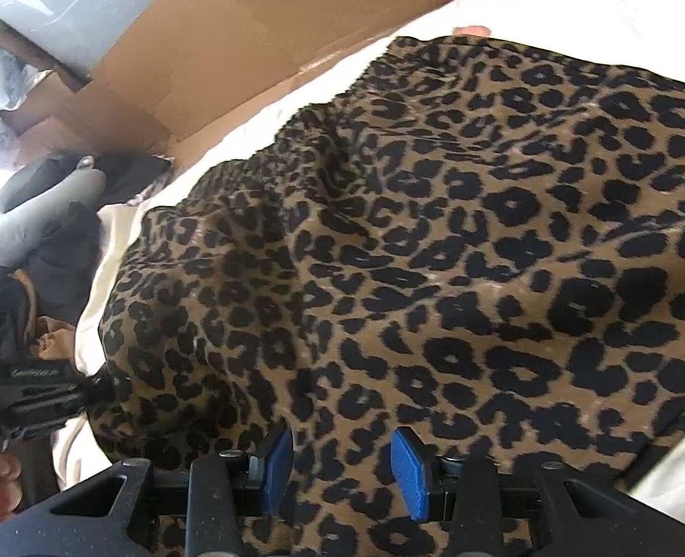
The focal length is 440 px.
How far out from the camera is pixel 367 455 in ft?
0.692

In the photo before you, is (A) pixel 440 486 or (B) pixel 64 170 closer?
(A) pixel 440 486

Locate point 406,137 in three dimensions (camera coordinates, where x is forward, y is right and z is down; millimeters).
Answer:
(292, 44, -98)

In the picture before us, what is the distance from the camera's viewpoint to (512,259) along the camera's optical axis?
22.7 centimetres

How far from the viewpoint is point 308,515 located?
0.205m

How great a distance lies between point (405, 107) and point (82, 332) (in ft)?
1.630

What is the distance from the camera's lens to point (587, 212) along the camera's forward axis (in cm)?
20.4

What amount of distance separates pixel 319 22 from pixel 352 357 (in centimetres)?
46.4

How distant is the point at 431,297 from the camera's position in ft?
0.713

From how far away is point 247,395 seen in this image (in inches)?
10.32

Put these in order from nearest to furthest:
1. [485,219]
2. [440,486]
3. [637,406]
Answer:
[440,486]
[637,406]
[485,219]

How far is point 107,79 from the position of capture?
623 millimetres

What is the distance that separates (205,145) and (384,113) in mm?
426

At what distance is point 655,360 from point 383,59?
0.341 meters

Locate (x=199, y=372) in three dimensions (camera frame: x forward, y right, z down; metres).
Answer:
(0.280, -0.097, 0.062)

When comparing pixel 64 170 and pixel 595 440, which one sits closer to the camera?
pixel 595 440

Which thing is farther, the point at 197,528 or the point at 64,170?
the point at 64,170

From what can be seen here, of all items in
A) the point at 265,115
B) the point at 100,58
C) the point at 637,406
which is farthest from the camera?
the point at 100,58

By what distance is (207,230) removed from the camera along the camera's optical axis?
32.0 centimetres

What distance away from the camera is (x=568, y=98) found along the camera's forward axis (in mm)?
247

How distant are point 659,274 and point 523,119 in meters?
0.152

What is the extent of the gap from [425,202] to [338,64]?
0.294 metres

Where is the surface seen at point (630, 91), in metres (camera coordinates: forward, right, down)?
(0.204, 0.169, -0.117)
